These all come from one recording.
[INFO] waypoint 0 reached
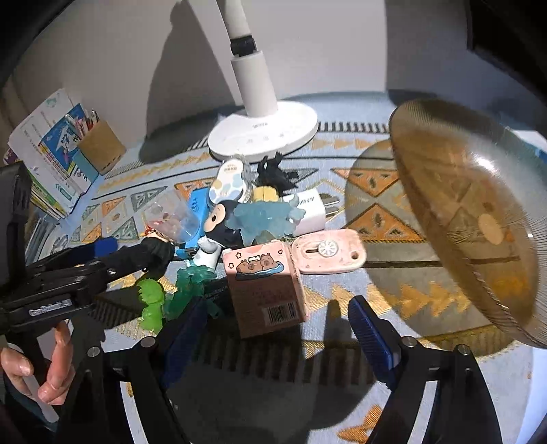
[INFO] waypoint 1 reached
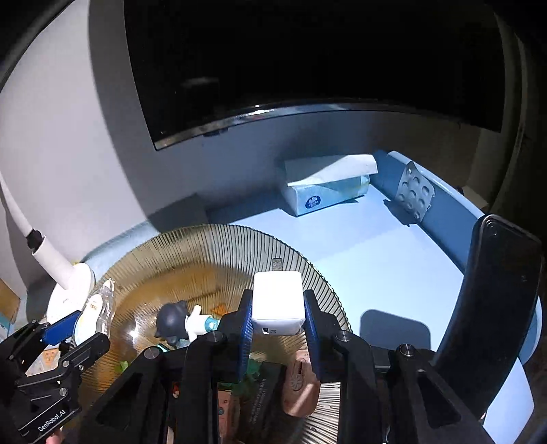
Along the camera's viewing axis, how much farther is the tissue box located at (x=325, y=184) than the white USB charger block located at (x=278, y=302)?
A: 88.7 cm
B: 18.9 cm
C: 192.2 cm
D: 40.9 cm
B
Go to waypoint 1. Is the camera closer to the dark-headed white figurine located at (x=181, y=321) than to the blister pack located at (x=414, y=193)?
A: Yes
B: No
A
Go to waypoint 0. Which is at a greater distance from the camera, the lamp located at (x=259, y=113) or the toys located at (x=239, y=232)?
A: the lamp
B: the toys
A
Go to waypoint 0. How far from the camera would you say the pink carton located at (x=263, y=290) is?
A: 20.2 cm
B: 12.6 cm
B
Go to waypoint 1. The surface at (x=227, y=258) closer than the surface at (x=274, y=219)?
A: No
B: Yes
B
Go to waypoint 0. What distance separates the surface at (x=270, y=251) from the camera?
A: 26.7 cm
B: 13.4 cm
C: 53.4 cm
B
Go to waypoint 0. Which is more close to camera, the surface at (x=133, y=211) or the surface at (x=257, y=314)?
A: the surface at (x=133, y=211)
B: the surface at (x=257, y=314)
B
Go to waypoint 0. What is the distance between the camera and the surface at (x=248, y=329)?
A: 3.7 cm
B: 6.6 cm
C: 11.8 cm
C
